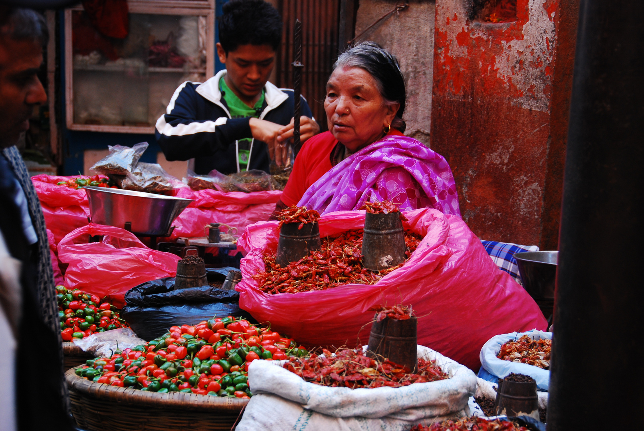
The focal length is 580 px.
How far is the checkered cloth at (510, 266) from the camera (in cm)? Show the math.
Edge pixels: (480, 239), (522, 285)
Actual span ≈ 35.7 cm
Span in the image = √((522 − 480)² + (285 − 239)²) = 62 px
Distance from the camera = focal length × actual span ÷ span in the image = 580 × 35.7 ÷ 62 = 334.0 cm
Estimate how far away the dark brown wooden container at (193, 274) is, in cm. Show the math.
Edge pixels: (174, 283), (207, 283)
Actual span ≈ 15.0 cm
Span in the image = 207 − 174 = 33 px
Distance from the camera = focal length × actual span ÷ span in the image = 580 × 15.0 ÷ 33 = 263.6 cm
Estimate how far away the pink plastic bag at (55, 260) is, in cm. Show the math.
Edge pixels: (49, 229), (58, 284)
Actual span ≈ 33.3 cm
Span in the image = √((58 − 49)² + (284 − 229)²) = 56 px
Distance from the camera = focal length × actual span ÷ span in the image = 580 × 33.3 ÷ 56 = 344.9 cm
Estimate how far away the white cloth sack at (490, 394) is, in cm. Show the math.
Edge pixels: (475, 393), (547, 408)
Actual span ≈ 25.3 cm
Span in the image = √((547 − 475)² + (408 − 393)²) = 74 px
Distance from the camera = focal length × actual span ÷ span in the image = 580 × 25.3 ÷ 74 = 198.3 cm
